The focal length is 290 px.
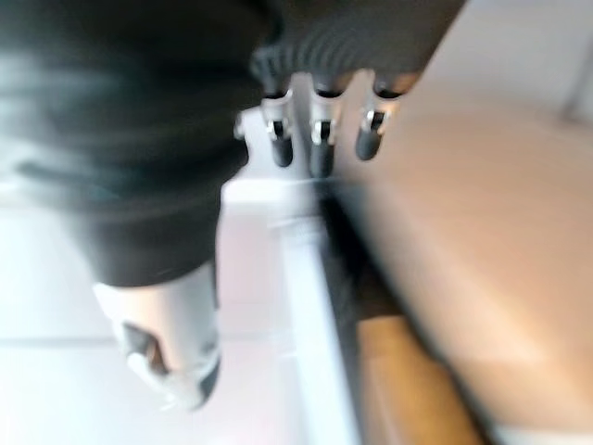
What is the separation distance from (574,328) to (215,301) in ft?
0.969

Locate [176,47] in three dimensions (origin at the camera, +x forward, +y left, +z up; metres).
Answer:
(0.044, 0.016, 0.029)

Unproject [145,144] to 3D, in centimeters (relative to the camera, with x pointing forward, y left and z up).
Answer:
(5.0, 2.3, 1.6)

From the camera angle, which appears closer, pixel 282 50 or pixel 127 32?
pixel 127 32

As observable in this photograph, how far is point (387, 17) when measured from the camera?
2.42 inches

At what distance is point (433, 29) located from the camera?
67 mm

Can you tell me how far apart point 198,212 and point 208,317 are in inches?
1.17

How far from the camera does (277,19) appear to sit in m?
0.055

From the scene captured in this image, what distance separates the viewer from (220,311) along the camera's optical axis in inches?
16.95

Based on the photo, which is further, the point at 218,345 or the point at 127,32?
the point at 218,345

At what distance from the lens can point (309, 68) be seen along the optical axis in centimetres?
7.1

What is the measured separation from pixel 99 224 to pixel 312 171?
146 mm

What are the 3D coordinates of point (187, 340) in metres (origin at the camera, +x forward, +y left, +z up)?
(0.074, 0.024, -0.026)

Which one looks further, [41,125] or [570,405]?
[570,405]

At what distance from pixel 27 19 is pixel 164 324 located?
0.057 meters

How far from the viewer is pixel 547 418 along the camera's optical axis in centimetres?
20.8

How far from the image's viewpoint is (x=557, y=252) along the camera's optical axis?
25.2 centimetres

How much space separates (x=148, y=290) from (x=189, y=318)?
1.2cm

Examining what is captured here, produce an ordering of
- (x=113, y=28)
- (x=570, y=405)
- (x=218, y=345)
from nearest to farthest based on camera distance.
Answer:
(x=113, y=28)
(x=218, y=345)
(x=570, y=405)

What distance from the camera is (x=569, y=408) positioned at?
0.681ft

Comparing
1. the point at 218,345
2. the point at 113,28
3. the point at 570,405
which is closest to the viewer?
the point at 113,28

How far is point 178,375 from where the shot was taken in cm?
7.8
